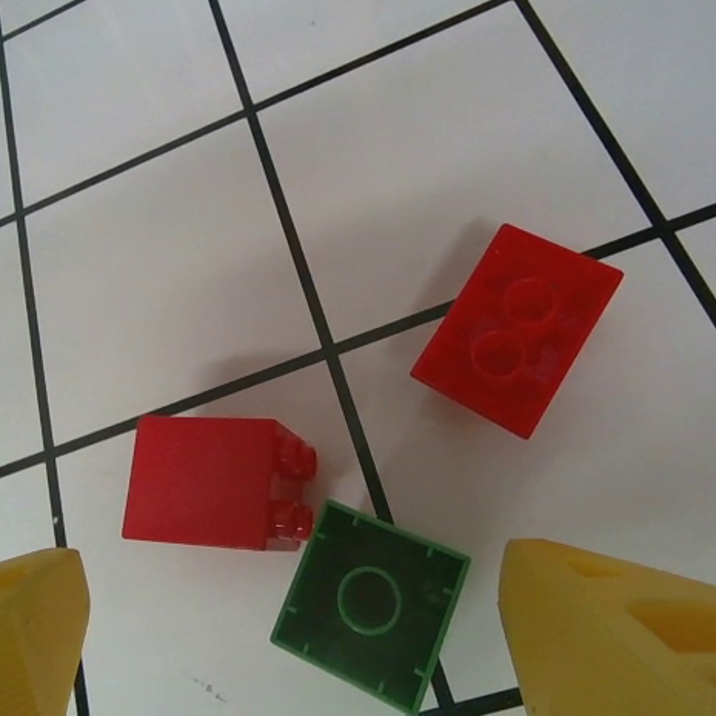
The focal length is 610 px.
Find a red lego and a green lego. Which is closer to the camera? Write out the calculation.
Red lego: pixel (216, 482), depth ~ 15.0 cm
Green lego: pixel (373, 601), depth ~ 12.4 cm
Depths: 12.4 < 15.0
Closer: green lego
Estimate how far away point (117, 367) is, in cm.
20.5
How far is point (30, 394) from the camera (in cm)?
21.2
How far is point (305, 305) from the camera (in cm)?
19.3
